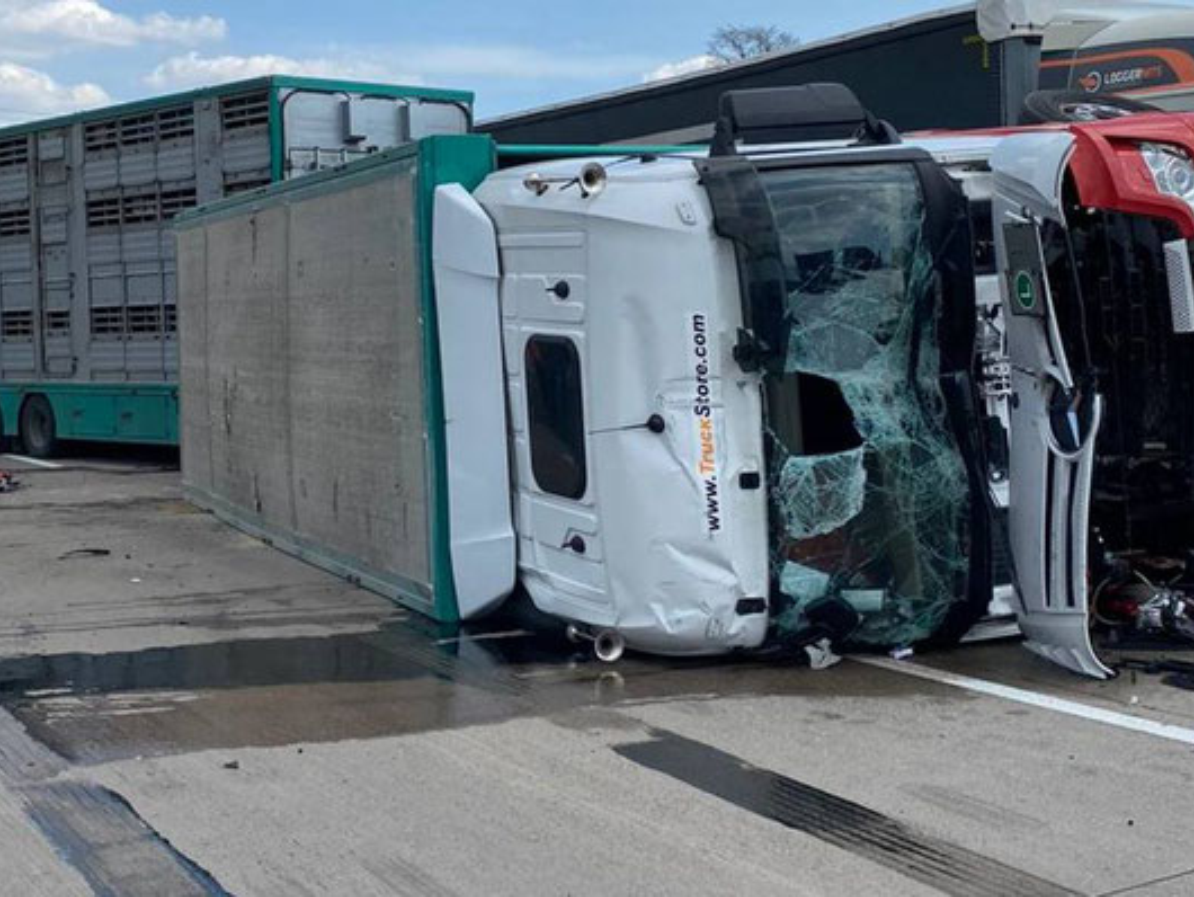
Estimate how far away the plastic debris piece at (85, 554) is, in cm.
1131.6
